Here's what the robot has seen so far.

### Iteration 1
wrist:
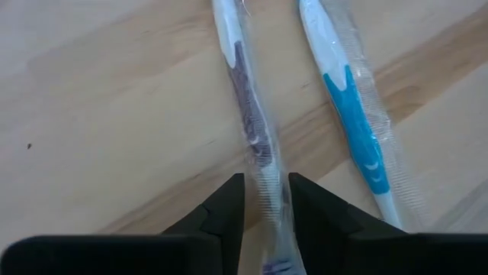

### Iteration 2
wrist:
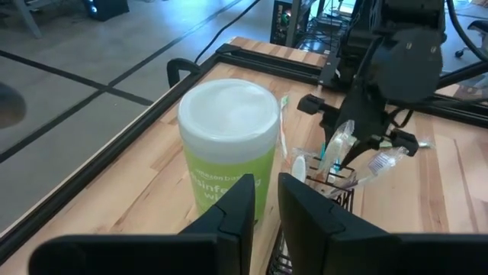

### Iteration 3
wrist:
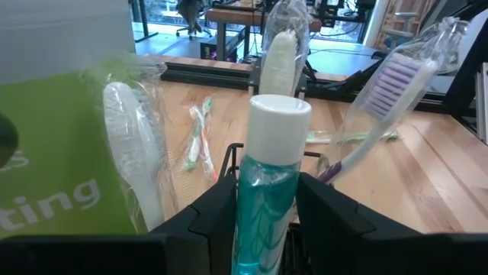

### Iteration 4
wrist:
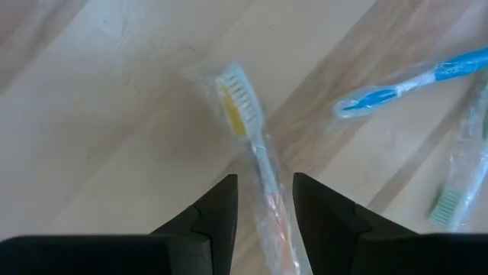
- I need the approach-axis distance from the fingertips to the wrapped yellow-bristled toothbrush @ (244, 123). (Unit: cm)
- 1.5cm
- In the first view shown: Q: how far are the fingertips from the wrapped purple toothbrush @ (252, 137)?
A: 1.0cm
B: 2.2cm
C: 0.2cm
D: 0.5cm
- B
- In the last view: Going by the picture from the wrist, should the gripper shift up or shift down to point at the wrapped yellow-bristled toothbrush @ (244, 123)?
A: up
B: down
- A
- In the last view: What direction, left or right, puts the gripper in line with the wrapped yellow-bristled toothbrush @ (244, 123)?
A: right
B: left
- B
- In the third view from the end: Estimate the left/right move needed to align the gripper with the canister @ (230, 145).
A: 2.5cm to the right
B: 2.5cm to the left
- B
